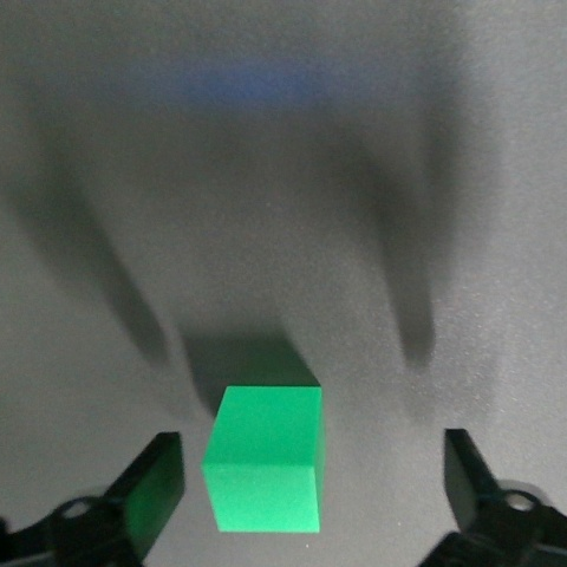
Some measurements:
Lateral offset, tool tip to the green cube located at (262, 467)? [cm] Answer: 1.4 cm left
